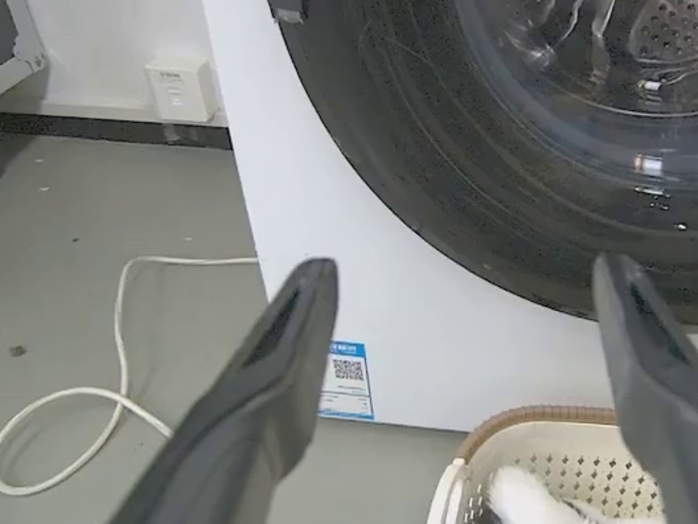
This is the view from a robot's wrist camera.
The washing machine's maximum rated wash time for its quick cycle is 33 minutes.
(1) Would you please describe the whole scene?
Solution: A white front-loading washing machine with a large dark round door stands on a grey floor, with a blue and white sticker near its bottom corner. A cream basket with a brown rim, holding something white, sits in front of it, and a white cable curls across the floor to the left. Two dark gripper fingers reach in from the bottom of the view.
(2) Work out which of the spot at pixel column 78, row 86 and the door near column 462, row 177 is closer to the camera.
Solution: The door near column 462, row 177.
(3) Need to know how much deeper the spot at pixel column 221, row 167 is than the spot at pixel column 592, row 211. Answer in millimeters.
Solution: 738 mm.
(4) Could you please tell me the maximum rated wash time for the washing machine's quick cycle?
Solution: 33 minutes
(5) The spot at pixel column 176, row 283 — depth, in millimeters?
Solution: 911 mm.
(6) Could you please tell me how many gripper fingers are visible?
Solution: Two
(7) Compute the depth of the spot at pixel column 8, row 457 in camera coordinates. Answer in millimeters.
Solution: 722 mm.
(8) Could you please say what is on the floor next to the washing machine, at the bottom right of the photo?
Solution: A cream basket with a brown rim
